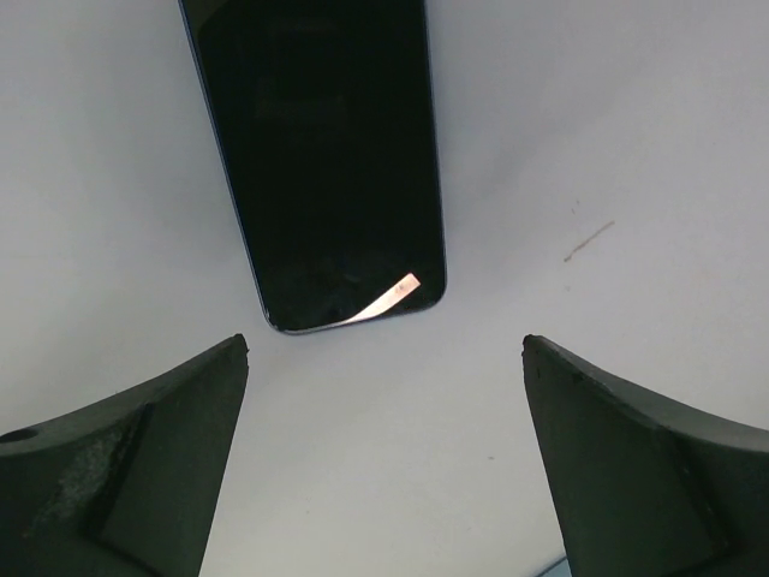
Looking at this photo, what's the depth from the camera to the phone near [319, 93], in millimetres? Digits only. 145
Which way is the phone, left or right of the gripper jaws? left
